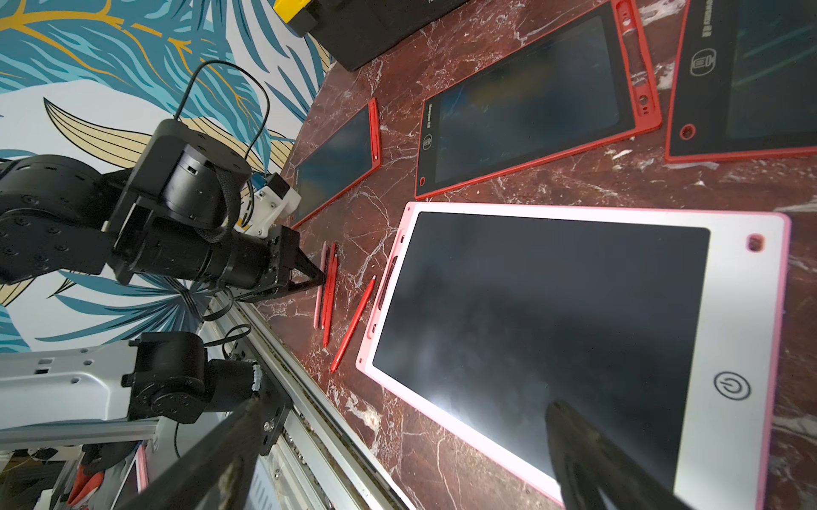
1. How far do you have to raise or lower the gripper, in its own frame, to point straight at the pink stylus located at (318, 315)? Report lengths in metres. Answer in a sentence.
The up/down move of the end effector in its own frame that lines it up with the pink stylus located at (318, 315) is 0.161 metres down.
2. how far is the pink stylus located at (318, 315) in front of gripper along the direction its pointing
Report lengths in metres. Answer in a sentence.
The along-axis distance from the fingertips to the pink stylus located at (318, 315) works out to 0.252 metres.
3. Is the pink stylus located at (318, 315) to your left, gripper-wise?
yep
